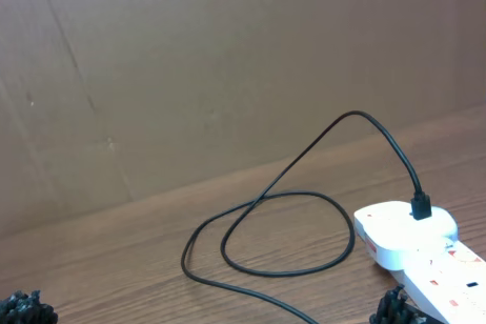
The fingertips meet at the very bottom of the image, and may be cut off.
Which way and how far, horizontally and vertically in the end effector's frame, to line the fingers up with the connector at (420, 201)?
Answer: Right by 17.9 centimeters / down by 6.0 centimeters.
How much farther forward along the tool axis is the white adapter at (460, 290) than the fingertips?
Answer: 12.9 centimeters.
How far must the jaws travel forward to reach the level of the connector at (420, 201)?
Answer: 19.0 centimeters.
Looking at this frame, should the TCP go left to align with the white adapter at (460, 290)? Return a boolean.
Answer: False
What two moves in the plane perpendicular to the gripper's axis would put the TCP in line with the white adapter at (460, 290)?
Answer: Right by 18.7 centimeters / down by 10.5 centimeters.
